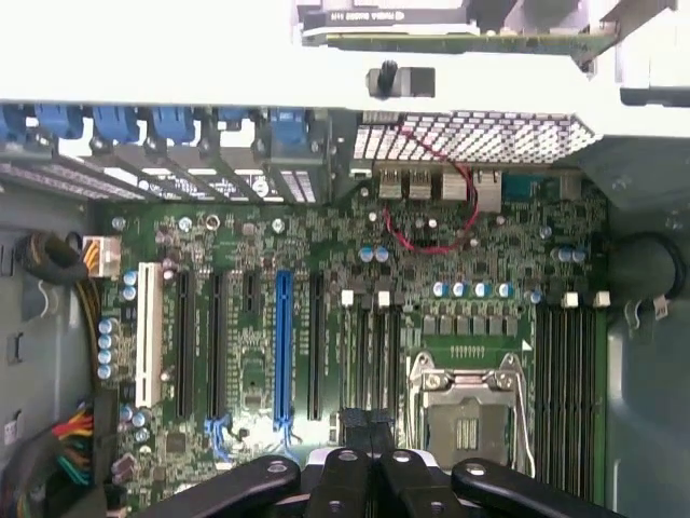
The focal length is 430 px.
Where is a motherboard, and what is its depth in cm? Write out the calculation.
Pixel: (260, 321)
Opposite edges: (100, 345), (605, 333)
Apparent size = √((605 − 100)² + (345 − 333)²) = 505 px
Real size ≈ 31.9 cm
Depth = focal length × real size ÷ apparent size = 430 × 31.9 ÷ 505 = 27.2 cm
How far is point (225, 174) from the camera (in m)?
0.193
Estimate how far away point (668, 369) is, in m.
0.229
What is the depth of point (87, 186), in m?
0.222
